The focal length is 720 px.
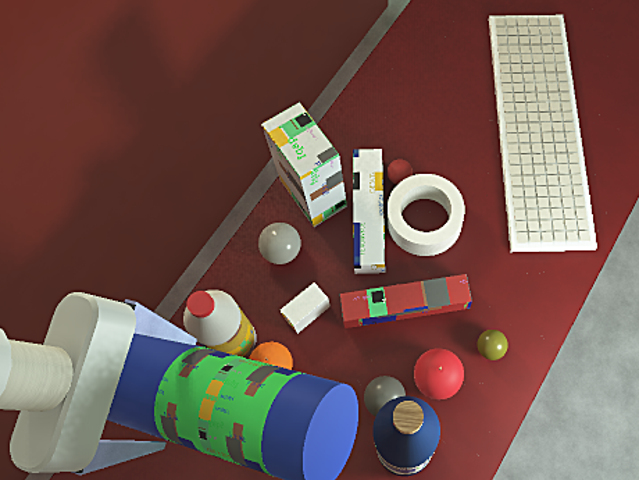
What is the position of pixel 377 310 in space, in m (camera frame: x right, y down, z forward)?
(0.082, 0.100, 1.014)

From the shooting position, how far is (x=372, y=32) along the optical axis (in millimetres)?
2001

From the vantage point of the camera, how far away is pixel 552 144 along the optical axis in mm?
1106

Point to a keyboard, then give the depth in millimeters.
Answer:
[539,135], 1113 millimeters

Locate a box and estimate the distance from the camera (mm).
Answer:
[306, 308], 1022 mm

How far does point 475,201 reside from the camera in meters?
1.101

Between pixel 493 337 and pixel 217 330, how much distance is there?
37.1 centimetres

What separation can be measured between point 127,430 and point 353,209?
0.435m

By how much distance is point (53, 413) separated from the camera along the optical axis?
1.815 feet

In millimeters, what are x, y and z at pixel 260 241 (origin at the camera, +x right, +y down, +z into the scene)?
(-83, 2, 1060)

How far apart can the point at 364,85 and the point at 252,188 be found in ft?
2.351

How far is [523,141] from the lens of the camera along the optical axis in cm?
111.3

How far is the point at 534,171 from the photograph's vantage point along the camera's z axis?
43.09 inches

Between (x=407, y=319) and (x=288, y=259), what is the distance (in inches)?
7.64

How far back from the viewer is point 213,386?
635 millimetres

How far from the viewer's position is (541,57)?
1.166 meters
